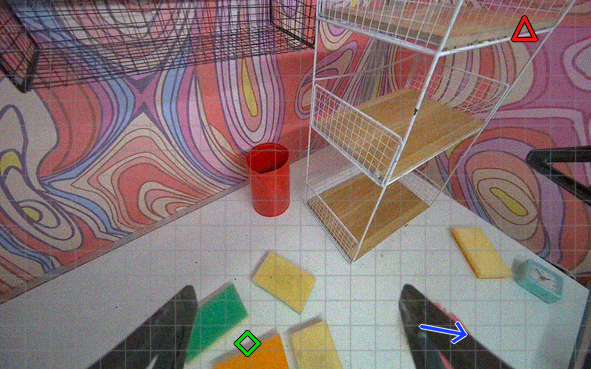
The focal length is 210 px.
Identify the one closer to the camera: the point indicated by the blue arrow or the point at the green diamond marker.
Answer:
The point indicated by the blue arrow.
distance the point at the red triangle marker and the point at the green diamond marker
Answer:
~0.607 m.
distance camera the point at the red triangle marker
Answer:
~0.260 m.
